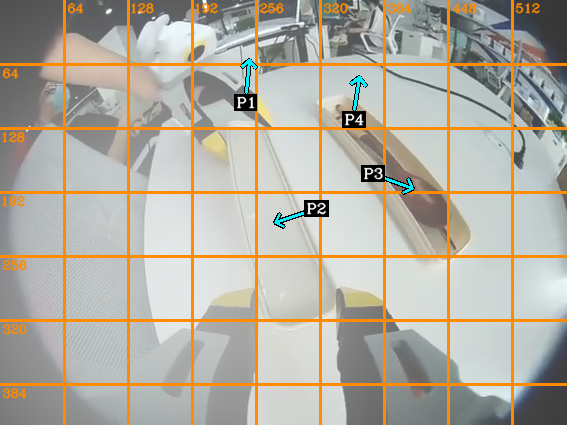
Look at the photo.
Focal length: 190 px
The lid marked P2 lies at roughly 6.4 inches from the camera.
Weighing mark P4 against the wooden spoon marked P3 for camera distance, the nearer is the wooden spoon marked P3.
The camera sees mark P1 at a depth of 51.8 inches.
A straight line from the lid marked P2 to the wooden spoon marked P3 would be 5.0 inches long.
